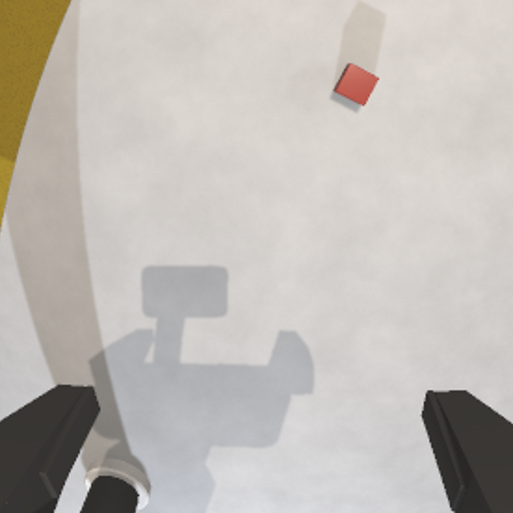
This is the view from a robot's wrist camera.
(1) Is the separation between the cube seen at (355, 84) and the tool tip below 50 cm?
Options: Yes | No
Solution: Yes
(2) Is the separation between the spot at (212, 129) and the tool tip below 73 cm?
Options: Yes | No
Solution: Yes
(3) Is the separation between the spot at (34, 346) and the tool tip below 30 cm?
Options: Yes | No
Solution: No
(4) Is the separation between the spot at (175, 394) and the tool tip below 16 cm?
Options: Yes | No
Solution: No
